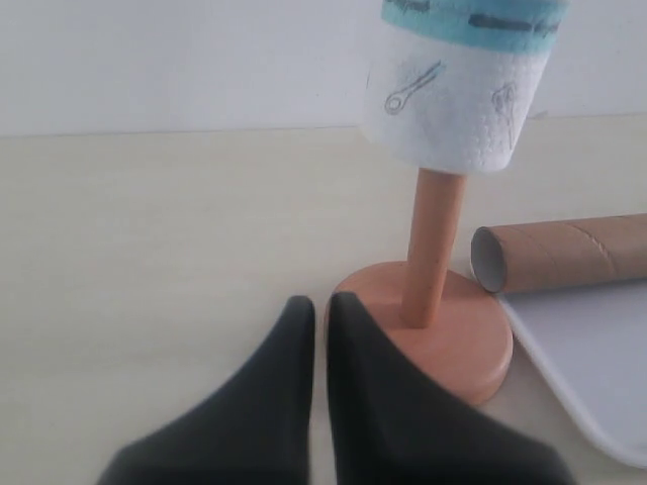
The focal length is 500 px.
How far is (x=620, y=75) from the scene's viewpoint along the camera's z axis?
676mm

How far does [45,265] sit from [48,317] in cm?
7.3

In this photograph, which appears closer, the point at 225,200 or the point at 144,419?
the point at 144,419

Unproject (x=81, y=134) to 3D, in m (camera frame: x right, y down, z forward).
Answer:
(-0.322, -0.114, 0.673)

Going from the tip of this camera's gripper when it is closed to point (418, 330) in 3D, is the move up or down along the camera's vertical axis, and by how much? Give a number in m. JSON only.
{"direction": "down", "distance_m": 0.045}

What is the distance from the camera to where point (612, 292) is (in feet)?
1.304

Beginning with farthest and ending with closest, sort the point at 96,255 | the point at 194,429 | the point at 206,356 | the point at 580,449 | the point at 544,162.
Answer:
the point at 544,162 > the point at 96,255 > the point at 206,356 > the point at 580,449 > the point at 194,429

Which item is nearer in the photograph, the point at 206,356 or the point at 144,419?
the point at 144,419

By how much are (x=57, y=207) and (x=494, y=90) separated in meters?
0.472

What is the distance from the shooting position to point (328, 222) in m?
0.490

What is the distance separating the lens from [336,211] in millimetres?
507

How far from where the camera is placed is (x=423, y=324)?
0.344 meters

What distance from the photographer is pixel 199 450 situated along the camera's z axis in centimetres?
5.6

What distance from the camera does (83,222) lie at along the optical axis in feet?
1.619

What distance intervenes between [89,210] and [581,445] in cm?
46.9

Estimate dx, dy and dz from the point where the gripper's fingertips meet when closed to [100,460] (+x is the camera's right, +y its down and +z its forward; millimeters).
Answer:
(-127, 105, 166)

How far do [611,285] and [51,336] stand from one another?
1.420ft

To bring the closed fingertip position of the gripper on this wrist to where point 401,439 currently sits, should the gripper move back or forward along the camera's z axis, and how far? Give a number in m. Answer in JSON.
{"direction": "back", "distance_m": 0.060}

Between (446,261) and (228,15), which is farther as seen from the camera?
(228,15)

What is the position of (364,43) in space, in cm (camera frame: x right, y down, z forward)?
(5.4, -22.2, 62.9)

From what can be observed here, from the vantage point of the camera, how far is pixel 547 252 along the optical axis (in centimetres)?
36.2

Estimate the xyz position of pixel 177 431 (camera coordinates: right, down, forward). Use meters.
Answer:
(-0.018, 0.026, 0.061)

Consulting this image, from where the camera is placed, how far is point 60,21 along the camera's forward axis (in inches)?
23.11

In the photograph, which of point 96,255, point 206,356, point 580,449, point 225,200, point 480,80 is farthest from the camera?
point 225,200

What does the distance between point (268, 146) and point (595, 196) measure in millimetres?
381

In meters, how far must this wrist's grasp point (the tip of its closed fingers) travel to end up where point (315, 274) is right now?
0.304

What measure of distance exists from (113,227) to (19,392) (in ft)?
0.628
